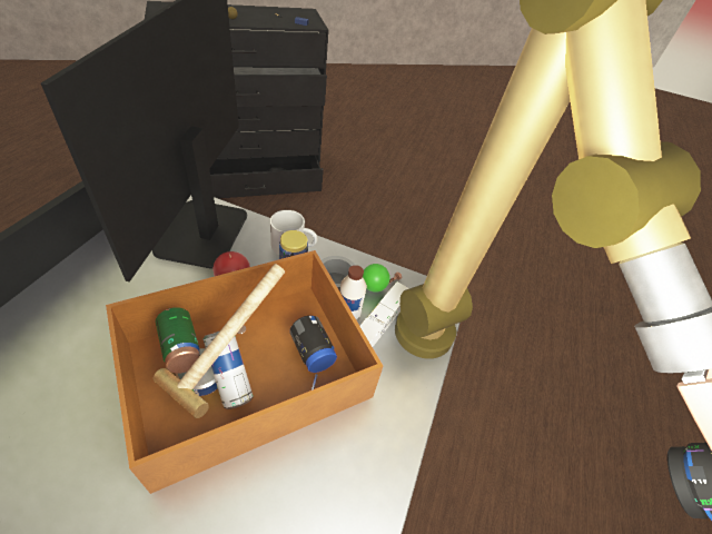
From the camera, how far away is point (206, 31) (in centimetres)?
86.1

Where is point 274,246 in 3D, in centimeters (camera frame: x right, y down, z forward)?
(-20.0, -5.0, 102.5)

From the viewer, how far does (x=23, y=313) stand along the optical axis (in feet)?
2.762

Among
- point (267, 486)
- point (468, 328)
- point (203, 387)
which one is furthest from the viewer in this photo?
point (468, 328)

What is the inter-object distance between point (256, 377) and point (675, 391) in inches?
71.68

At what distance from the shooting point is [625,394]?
5.600 feet

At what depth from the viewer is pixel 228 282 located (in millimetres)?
829

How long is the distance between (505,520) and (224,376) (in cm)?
112.2

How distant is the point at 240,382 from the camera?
72.9 cm

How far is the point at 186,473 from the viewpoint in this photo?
66.1cm

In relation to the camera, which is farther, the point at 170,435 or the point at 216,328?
the point at 216,328

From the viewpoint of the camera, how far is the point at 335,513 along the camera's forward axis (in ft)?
2.186

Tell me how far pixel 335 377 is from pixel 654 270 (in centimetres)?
56.7

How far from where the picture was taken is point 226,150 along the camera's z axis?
7.099 feet

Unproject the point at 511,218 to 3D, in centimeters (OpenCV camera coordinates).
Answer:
(89.8, -28.0, 242.1)

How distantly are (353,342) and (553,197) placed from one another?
0.456 m

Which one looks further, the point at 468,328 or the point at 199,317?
the point at 468,328

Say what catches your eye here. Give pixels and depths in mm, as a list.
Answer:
- jar (692, 477): 423 mm
- bottle (354, 289): 838 mm
- ball (376, 277): 943 mm
- hammer (215, 349): 698 mm
